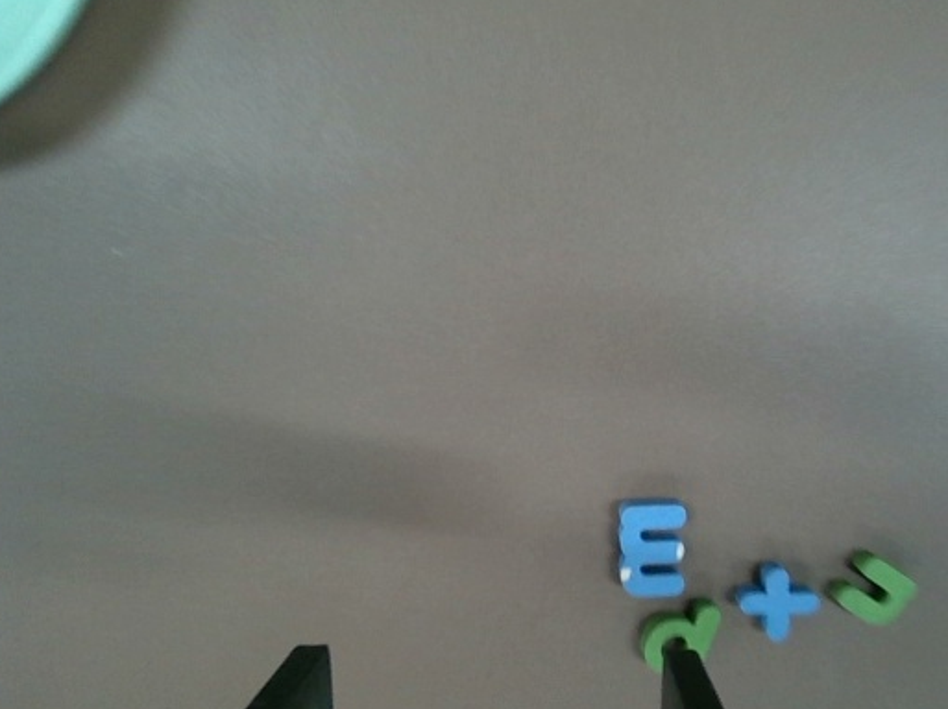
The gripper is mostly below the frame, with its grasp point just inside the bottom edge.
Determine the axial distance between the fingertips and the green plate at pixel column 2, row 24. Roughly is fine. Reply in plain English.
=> Approx. 6 cm.
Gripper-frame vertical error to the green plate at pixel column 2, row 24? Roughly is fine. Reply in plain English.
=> Move the gripper 18 cm up.
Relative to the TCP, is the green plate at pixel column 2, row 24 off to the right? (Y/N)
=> N
